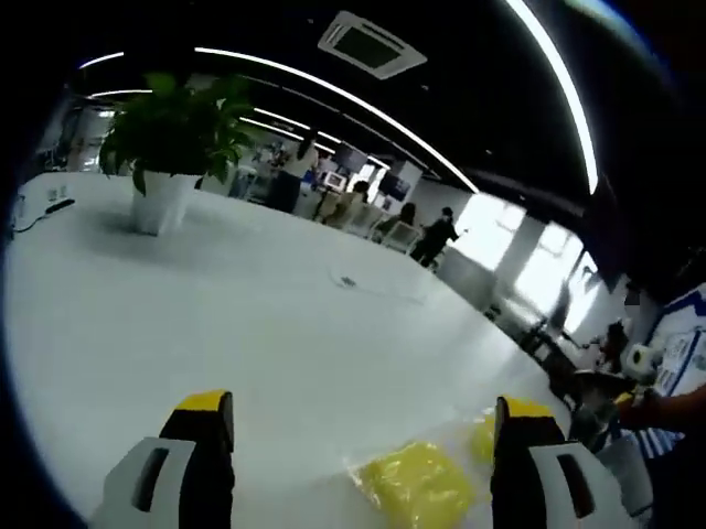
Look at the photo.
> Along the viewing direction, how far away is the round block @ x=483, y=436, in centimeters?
It's roughly 21.4cm from the lens.
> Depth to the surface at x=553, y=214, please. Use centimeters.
Estimated at 335.0cm.
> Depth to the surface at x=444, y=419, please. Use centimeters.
Its depth is about 26.5cm.
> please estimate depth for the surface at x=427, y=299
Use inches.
Approximately 29.0in.
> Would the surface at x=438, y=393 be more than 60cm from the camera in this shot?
Nope
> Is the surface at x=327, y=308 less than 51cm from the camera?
Yep
